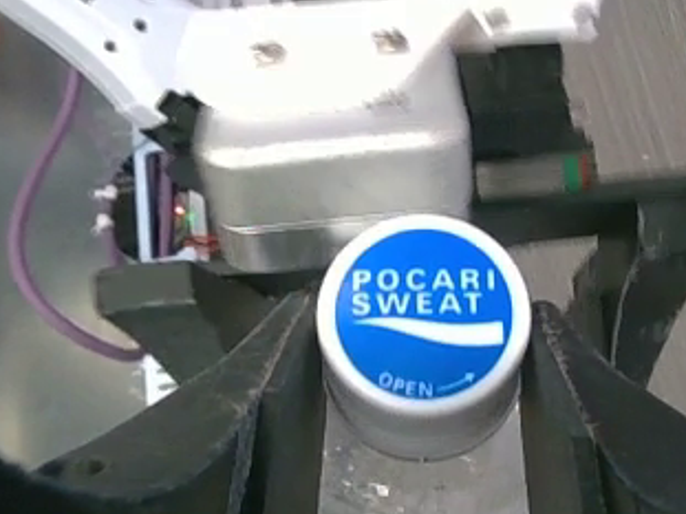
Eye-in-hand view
Prompt: How much jaw opening does the white bottle cap require? No need to be exact.
Response: 3cm

